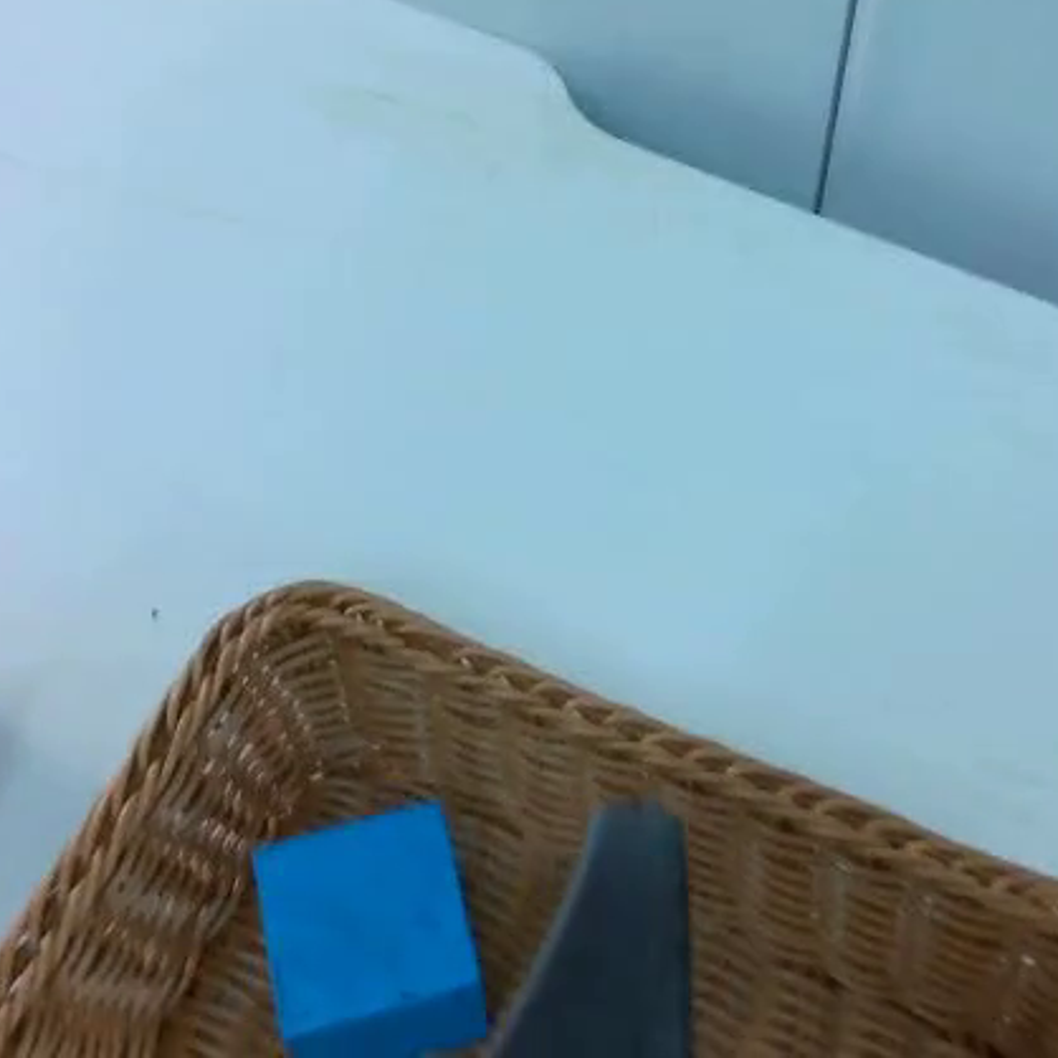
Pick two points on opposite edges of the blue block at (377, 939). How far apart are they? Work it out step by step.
Physical span ≈ 4.9 cm
Edges: (269, 963), (465, 920)
Span in the image = √((465 − 269)² + (963 − 920)²) = 201 px
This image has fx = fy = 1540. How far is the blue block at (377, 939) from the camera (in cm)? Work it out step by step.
Distance from the camera = focal length × physical span ÷ span in the image = 1540 × 4.9 ÷ 201 = 37.5 cm
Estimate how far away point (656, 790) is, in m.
0.422
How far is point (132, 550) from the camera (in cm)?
53.2
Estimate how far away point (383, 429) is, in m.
0.560
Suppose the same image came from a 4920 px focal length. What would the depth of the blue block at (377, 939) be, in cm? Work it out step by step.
Distance from the camera = focal length × physical span ÷ span in the image = 4920 × 4.9 ÷ 201 = 119.9 cm
